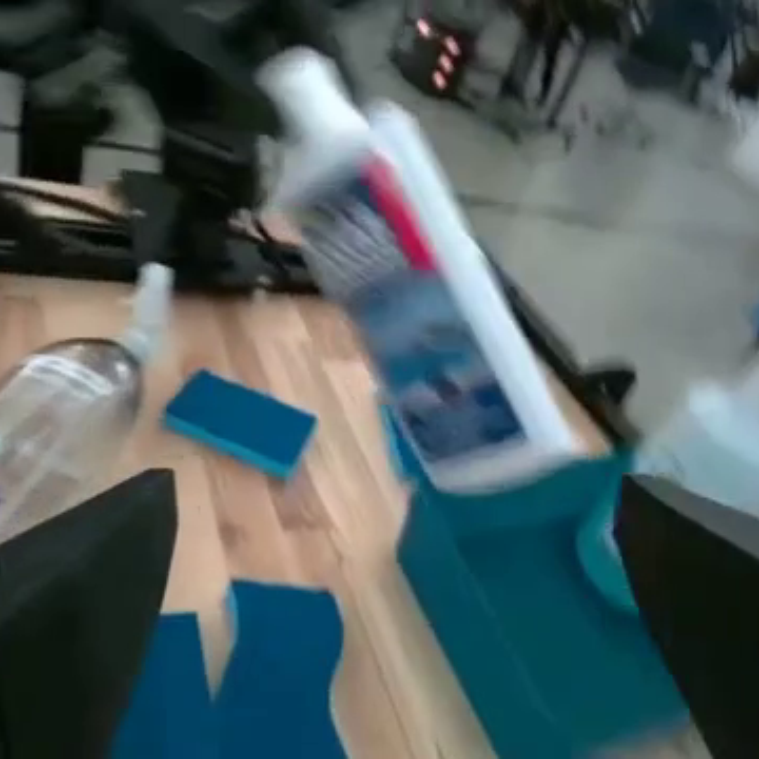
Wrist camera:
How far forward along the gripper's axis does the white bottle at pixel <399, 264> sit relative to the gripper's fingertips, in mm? 160 millimetres
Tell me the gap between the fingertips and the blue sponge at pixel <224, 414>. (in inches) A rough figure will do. 17 inches
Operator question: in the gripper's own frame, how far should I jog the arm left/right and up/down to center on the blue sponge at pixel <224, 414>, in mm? left by 96 millimetres, down by 153 millimetres
